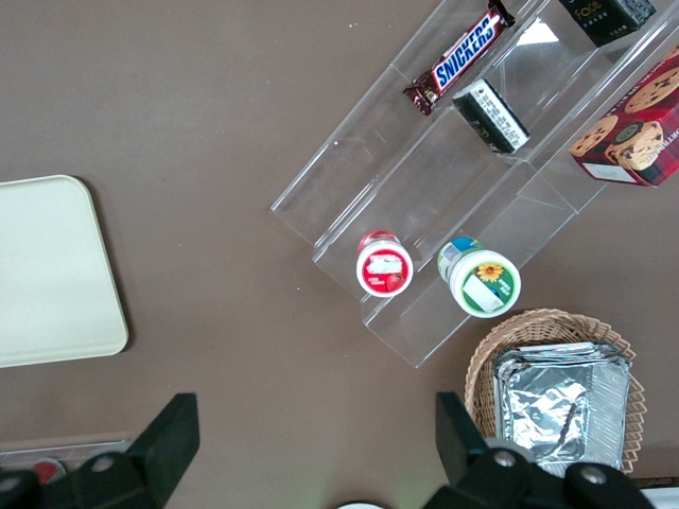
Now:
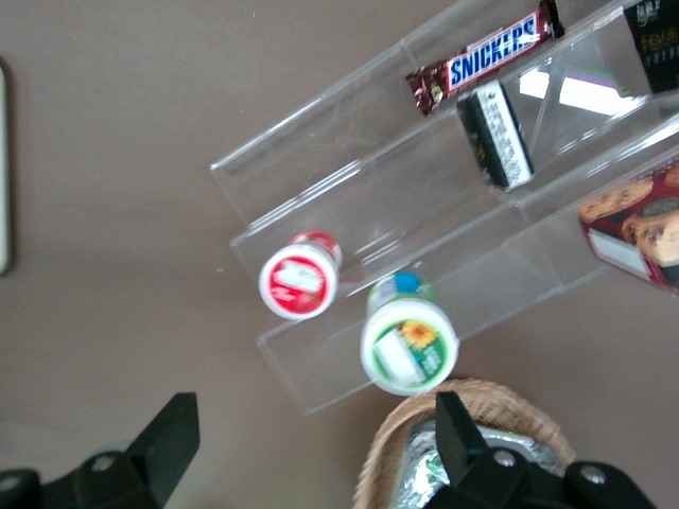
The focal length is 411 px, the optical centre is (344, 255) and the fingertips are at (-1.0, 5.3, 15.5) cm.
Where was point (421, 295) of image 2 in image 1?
[478, 247]
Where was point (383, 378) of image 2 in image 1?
[476, 310]
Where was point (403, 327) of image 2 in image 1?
[477, 272]
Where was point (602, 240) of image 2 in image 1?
[594, 166]
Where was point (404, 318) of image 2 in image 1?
[476, 265]
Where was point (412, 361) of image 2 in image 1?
[491, 292]
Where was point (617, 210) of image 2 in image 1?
[598, 143]
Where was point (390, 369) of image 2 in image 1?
[480, 301]
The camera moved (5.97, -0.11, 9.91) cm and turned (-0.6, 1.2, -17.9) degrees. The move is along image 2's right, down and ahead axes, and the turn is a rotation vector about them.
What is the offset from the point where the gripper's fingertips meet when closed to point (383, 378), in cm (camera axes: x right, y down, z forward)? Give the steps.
Same point in image 1: (476, 310)
Lens distortion: small
With the camera's turn undone = (476, 310) rotated by (0.6, -1.2, 17.9) degrees = (444, 342)
Parallax in x = 444 - 383 = 61 px
Pixels from centre = 444 - 344 = 100 px
Depth = (focal length * move right - pixels from centre * move ahead) / parallax = (411 * 5.97 - 100 * 9.91) / 61 = (2453.67 - 991) / 61 = 1462.67 / 61 = 24.0 cm
Right of the camera = (x - centre x) * depth / focal length = (383 - 344) * 24.0 / 411 = 2.3 cm
Down from the camera = (y - centre y) * depth / focal length = (378 - 255) * 24.0 / 411 = 7.2 cm
From the fingertips = (right, down, depth) - fingertips = (2.3, 7.2, 24.0) - (-1.0, 5.3, 15.5) = (3.3, 1.9, 8.5) cm
Is that point where the fingertips would close? no
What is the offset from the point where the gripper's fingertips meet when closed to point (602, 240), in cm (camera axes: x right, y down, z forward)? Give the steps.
Same point in image 1: (594, 166)
Lens distortion: small
With the camera's turn undone = (594, 166) rotated by (0.6, -1.2, 17.9) degrees = (598, 242)
Parallax in x = 598 - 602 = -4 px, too small to triangulate
Depth: about 26.8 cm
Right of the camera: about 17.0 cm
Down from the camera: about -1.0 cm
From the fingertips = (right, down, depth) - fingertips = (17.0, -1.0, 26.8) - (-1.0, 5.3, 15.5) = (18.0, -6.3, 11.3) cm
Is that point where the fingertips would close? no
